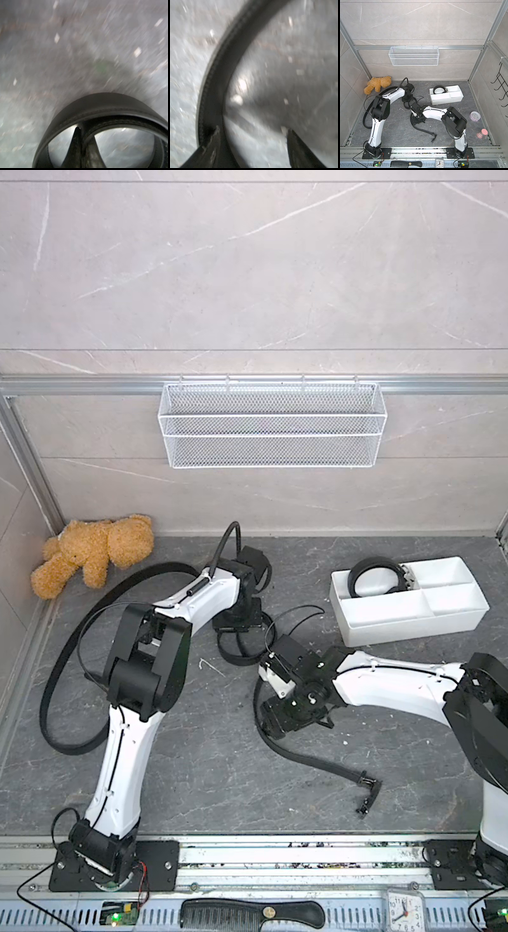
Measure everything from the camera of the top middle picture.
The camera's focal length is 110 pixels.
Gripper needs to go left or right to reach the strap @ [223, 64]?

Left.

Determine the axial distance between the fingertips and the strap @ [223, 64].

2.4 cm.

